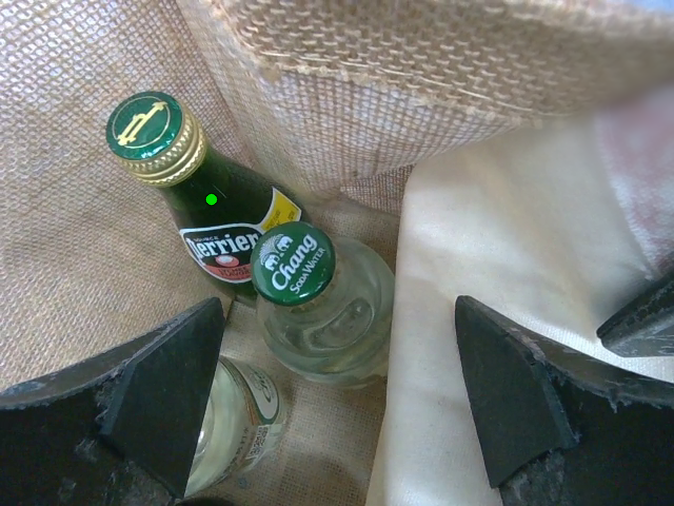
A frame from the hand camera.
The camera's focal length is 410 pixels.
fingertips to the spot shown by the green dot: 2.5 in.
